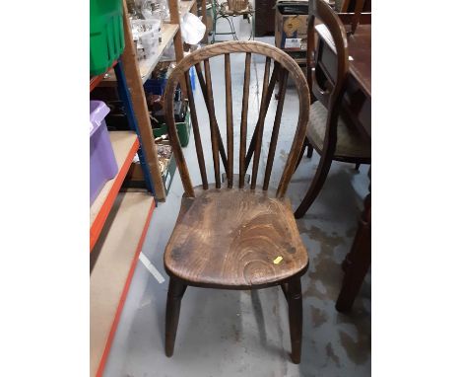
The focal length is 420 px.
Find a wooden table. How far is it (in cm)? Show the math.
Location: (362, 123)
Opposite edges: (351, 307), (357, 29)
Span in pixels = √((357 − 351)² + (307 − 29)²) = 278 px
Physical span ≈ 83.6 cm
Distance from the camera = focal length × physical span / span in pixels = 420 × 83.6 / 278 = 126.3 cm
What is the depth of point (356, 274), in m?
1.27
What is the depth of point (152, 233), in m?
1.67
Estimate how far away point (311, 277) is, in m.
1.48
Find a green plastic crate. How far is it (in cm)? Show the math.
Location: (179, 127)
Opposite edges: (154, 133), (189, 127)
Span in pixels = √((189 − 154)² + (133 − 127)²) = 36 px
Physical span ≈ 17.9 cm
Distance from the camera = focal length × physical span / span in pixels = 420 × 17.9 / 36 = 208.8 cm
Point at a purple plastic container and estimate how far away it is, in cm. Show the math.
Location: (99, 150)
Opposite edges: (92, 203), (98, 101)
Span in pixels = √((98 − 92)² + (203 − 101)²) = 102 px
Physical span ≈ 30.0 cm
Distance from the camera = focal length × physical span / span in pixels = 420 × 30.0 / 102 = 123.5 cm
